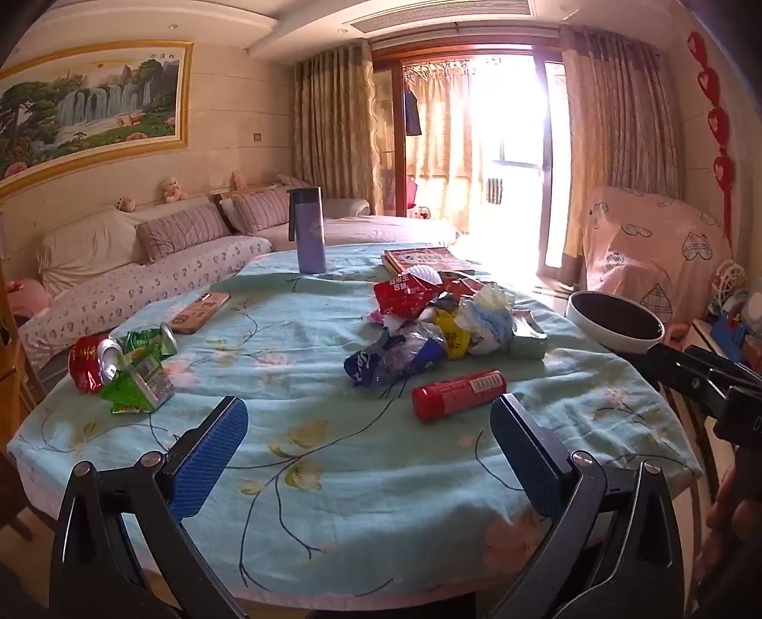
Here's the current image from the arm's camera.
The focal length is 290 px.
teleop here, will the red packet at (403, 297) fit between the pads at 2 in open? no
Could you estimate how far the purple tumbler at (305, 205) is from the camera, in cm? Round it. about 56 cm
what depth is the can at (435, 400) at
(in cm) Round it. about 24 cm
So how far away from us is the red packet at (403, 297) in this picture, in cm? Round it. about 35 cm
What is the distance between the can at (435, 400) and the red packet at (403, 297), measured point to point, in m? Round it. about 0.15 m
